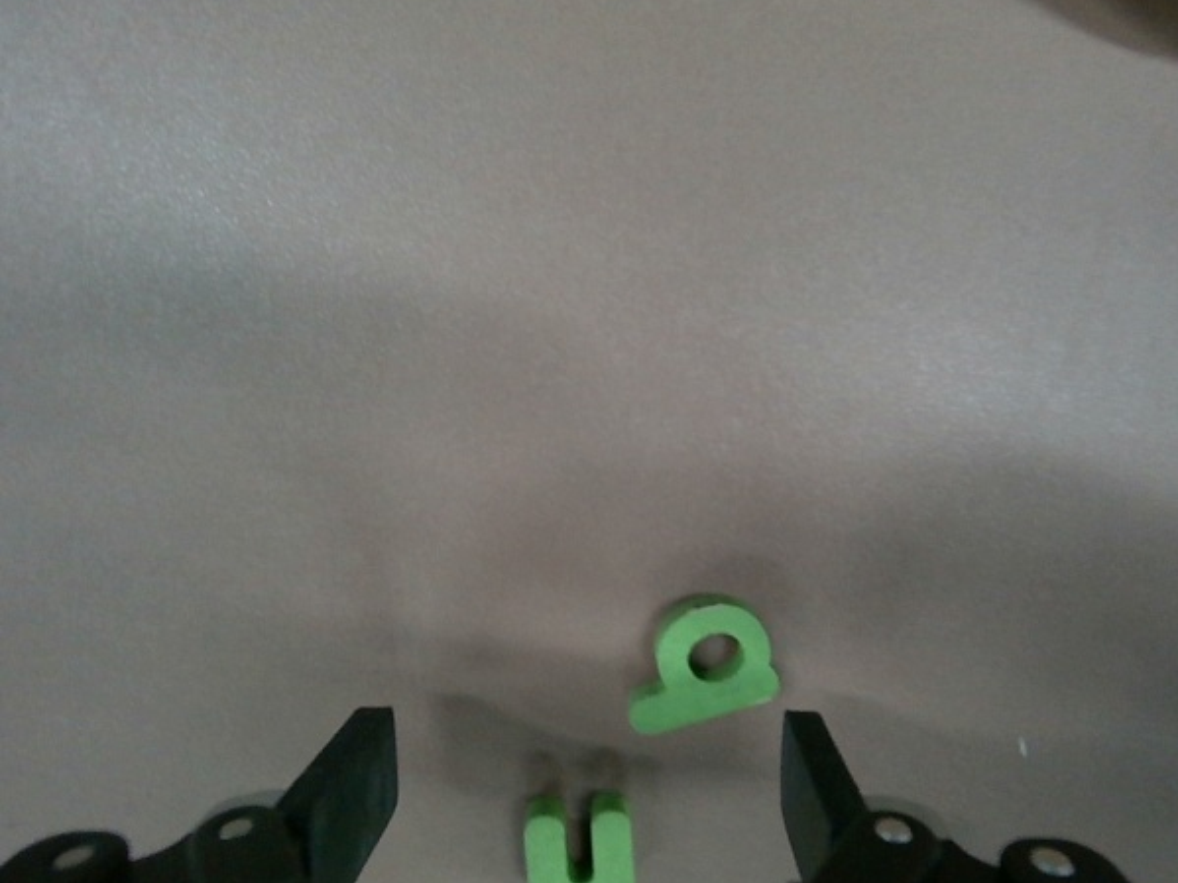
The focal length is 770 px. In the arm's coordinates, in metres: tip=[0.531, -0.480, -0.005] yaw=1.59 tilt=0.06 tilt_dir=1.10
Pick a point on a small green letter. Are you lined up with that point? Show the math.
Small green letter: at (689, 697)
Going straight down, the gripper lands at: (587, 755)
Gap right in the image ≈ 0.021 m
Gap up in the image ≈ 0.016 m
Image right, in the arm's axes = (cos(yaw), sin(yaw)) = (cos(1.59), sin(1.59)) = (-0.019, 1.000)
Image up, in the arm's axes = (-sin(yaw), cos(yaw)) = (-1.000, -0.019)
Move = gap right × image right + gap up × image up = 0.021 × (-0.019, 1.000) + 0.016 × (-1.000, -0.019) = (-0.016, 0.021) m
Goal = tip + move = (0.531, -0.480) + (-0.016, 0.021) = (0.515, -0.459) m
Distance to move = √((-0.016)² + 0.021²) = 0.026 m
Lined up (within 0.02 m)? 0.026 ≥ 0.02, so no
